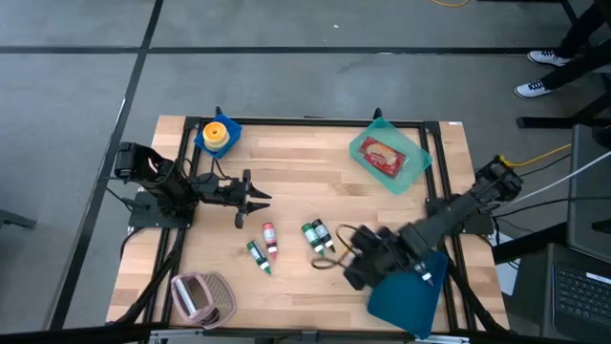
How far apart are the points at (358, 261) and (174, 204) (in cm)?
55.6
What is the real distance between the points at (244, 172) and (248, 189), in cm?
5.6
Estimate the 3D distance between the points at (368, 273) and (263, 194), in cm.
42.9
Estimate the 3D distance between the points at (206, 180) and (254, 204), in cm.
16.3
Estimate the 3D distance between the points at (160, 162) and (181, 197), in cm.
15.8
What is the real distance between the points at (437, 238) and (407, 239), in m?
0.060
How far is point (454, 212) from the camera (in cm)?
62.7
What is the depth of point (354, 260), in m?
0.778
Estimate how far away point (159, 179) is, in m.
0.749
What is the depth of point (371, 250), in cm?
73.3
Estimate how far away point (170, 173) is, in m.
0.750
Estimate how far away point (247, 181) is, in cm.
97.2
